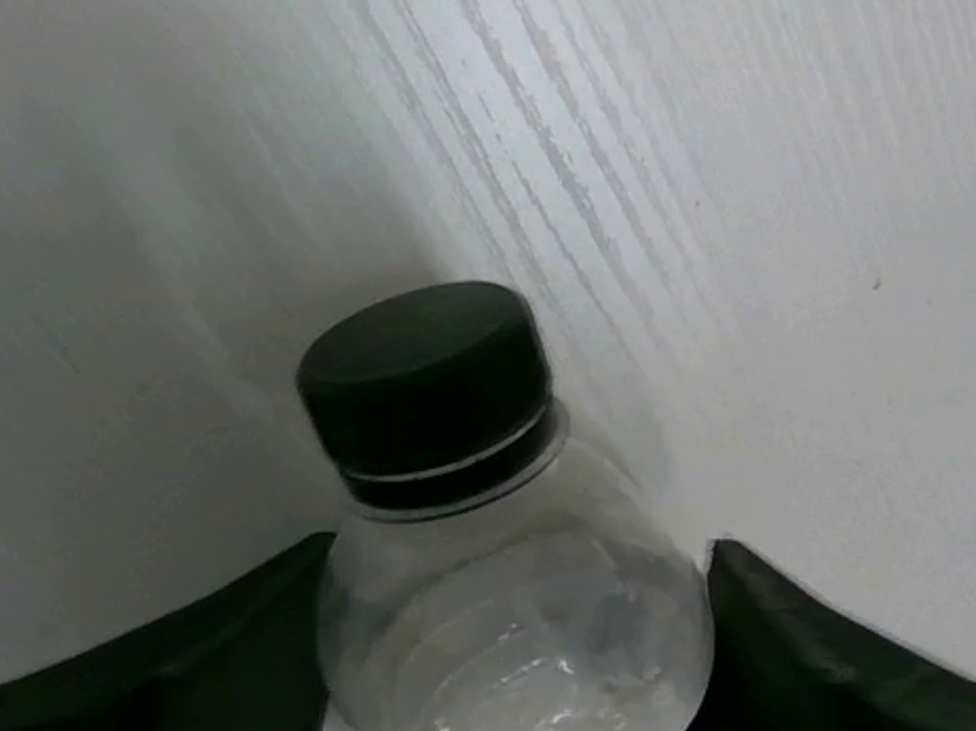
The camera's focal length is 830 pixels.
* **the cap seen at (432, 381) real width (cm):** 2.9
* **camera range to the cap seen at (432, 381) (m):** 0.092
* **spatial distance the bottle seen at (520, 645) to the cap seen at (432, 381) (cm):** 3.5
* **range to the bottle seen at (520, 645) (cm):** 10.3
